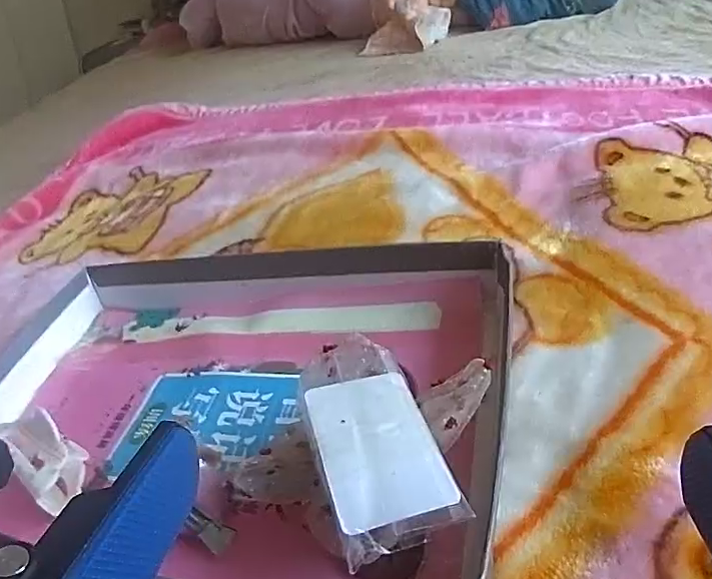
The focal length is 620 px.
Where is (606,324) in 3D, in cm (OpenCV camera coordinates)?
(13.5, 2.0, 31.4)

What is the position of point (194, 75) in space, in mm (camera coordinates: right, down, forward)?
(-366, -464, 1272)

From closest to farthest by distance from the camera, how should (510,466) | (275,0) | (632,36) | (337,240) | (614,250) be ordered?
(510,466) < (614,250) < (337,240) < (632,36) < (275,0)

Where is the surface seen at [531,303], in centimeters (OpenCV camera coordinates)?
(10.2, 0.8, 35.0)

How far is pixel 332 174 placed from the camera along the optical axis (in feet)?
1.844

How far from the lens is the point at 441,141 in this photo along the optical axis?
57.1cm

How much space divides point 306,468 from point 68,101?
4.870 feet

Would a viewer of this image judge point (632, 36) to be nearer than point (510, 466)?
No

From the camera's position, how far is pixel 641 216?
1.295 feet

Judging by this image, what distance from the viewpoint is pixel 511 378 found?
30.2 cm

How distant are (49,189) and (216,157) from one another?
0.234 meters

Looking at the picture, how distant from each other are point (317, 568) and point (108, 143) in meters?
0.720

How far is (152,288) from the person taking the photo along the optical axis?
420mm

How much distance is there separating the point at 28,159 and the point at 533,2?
99.5cm

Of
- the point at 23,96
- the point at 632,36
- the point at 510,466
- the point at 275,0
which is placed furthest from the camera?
the point at 23,96

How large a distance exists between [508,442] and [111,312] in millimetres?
305

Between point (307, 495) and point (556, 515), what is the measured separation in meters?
0.100

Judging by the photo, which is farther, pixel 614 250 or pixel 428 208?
pixel 428 208

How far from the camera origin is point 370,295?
375 mm

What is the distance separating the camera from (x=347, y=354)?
261mm

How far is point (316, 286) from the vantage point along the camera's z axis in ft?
1.263

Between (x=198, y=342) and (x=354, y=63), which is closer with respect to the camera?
(x=198, y=342)

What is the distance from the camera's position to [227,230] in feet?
1.684
